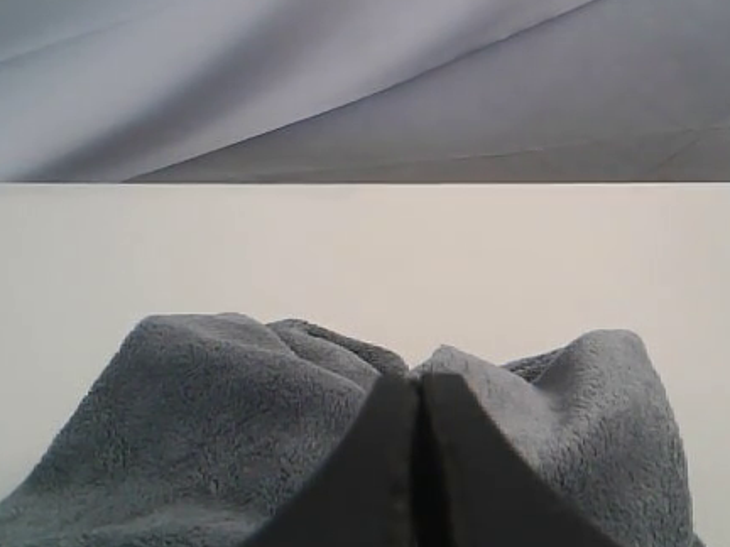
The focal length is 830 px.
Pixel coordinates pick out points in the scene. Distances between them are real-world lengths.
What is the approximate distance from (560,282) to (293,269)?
0.546 feet

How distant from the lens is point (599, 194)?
1.935 feet

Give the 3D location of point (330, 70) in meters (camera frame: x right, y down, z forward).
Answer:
(-0.032, -0.189, 0.768)

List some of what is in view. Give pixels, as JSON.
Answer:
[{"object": "towel", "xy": [213, 439]}]

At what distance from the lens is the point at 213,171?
0.841 m

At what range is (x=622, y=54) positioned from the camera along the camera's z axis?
2.626 ft

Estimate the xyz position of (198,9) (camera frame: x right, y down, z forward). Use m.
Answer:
(-0.135, -0.216, 0.684)

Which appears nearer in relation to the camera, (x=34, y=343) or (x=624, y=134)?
(x=34, y=343)

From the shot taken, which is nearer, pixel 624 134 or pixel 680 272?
pixel 680 272

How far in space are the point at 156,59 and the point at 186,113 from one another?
0.228 feet

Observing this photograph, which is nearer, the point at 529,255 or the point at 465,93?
the point at 529,255

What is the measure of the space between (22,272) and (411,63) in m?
0.403

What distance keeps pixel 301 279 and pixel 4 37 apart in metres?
0.335

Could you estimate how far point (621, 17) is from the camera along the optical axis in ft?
2.505

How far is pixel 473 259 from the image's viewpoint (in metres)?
0.532

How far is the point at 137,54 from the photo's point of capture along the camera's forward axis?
27.85 inches

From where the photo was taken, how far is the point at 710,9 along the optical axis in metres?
0.769

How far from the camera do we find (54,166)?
75.3 centimetres
